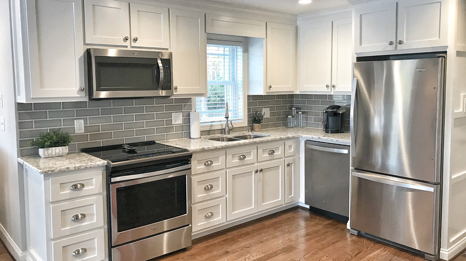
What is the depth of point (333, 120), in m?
4.32
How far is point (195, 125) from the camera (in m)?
3.95
